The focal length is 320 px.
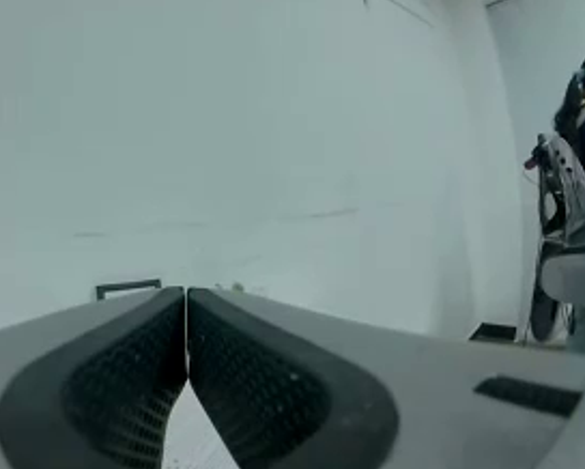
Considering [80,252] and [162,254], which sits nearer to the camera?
[80,252]

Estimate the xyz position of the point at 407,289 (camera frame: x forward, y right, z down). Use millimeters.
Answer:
(1621, 534, 263)

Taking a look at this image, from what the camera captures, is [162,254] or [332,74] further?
[332,74]

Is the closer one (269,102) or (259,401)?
(259,401)

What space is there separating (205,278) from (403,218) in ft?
3.389

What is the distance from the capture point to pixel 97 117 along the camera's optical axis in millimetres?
608

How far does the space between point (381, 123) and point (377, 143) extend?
0.106 meters

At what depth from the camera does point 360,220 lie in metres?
1.317

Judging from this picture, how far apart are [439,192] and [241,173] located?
1.379 m

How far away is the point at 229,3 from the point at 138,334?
1.063 metres

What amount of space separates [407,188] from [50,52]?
154.5 centimetres

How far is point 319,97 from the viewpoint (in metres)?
1.132

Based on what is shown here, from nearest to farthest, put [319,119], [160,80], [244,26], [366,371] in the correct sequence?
[366,371]
[160,80]
[244,26]
[319,119]

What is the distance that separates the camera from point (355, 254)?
130.3 centimetres

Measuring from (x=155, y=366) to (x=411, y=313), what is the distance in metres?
1.726

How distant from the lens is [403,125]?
158.1 centimetres

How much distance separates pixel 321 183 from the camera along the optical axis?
114.6 centimetres

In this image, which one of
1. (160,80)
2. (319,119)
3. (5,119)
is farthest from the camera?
(319,119)

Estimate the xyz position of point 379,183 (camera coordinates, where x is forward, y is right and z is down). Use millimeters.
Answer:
(1412, 369, -200)

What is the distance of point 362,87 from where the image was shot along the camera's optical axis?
1.332 meters

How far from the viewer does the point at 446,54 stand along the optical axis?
7.034 feet

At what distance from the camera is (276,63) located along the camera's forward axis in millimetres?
982

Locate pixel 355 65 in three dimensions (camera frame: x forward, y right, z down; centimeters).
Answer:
(130.0, 30.6, -69.3)
